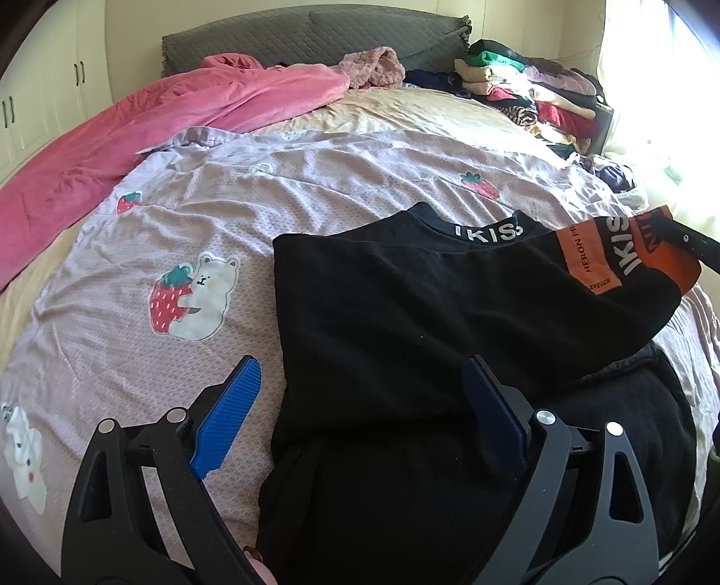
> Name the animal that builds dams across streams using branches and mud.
The beaver builds dams across streams using branches and mud.
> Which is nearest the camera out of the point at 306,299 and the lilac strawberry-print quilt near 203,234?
The point at 306,299
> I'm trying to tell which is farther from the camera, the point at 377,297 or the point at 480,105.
The point at 480,105
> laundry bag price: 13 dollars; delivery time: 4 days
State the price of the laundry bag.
The laundry bag costs 13 dollars.
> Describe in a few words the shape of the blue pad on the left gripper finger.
A flat, slanted rectangle
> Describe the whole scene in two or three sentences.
A black garment with white lettering and orange patches lies on a bed covered by a pale lilac quilt with bear and strawberry pictures. Behind it are a pink blanket, a grey headboard and a pile of folded clothes, with bright light coming in from the right. Dark gripper fingers show at the bottom, and another gripper at the right edge holds the garment's sleeve.
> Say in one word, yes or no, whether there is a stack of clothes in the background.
Yes
